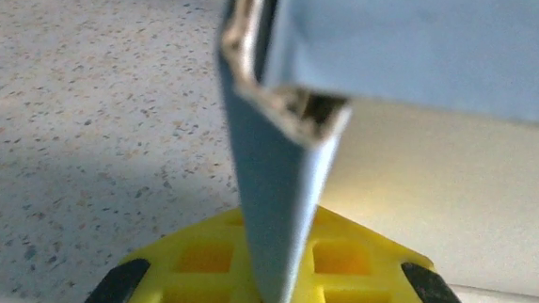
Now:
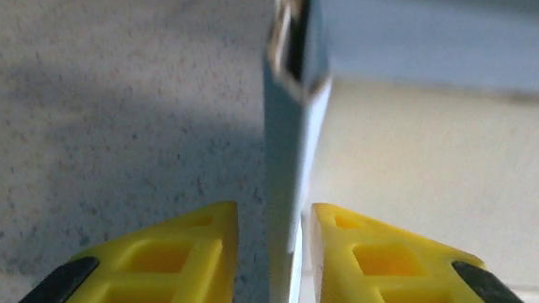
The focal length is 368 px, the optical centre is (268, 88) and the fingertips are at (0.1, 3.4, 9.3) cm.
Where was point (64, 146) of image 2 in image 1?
[3, 139]
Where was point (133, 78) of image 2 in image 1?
[83, 54]
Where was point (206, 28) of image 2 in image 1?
out of view
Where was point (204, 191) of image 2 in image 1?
[170, 183]
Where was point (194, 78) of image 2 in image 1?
[154, 51]
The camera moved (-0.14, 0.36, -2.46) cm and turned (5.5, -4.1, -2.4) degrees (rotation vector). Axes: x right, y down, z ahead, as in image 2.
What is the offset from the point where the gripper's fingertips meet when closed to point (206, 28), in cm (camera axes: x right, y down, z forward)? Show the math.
In image 1: out of view, so can't triangulate
Depth ≈ 30.0 cm
Right of the camera = (x − centre x) × depth / focal length = (206 − 268) × 30.0 / 368 = -5.1 cm
Down from the camera = (y − centre y) × depth / focal length = (28 − 88) × 30.0 / 368 = -4.9 cm
From the fingertips = (right, down, depth) − fingertips = (-5.1, -4.9, 30.0) − (0.1, 3.4, 9.3) = (-5.2, -8.3, 20.7) cm
Between the fingers? no
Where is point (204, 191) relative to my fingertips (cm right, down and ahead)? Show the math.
In image 1: (170, 183)
Lens distortion: small
Corrected for the turn = (170, 183) rotated by (-5.5, 4.1, 2.4) degrees = (191, 216)
Parallax in y = 216 − 191 = 25 px
Pixels from centre = 216 − 88 = 128 px
Depth = (focal length × move down − pixels from centre × move ahead) / parallax = (368 × 0.36 − 128 × (-2.46)) / 25 = (132.48 − (-314.88)) / 25 = 447.36 / 25 = 17.9 cm
Right of the camera = (x − centre x) × depth / focal length = (204 − 268) × 17.9 / 368 = -3.1 cm
Down from the camera = (y − centre y) × depth / focal length = (191 − 88) × 17.9 / 368 = 5.0 cm
From the fingertips = (right, down, depth) − fingertips = (-3.1, 5.0, 17.9) − (0.1, 3.4, 9.3) = (-3.2, 1.6, 8.6) cm
Between the fingers? no
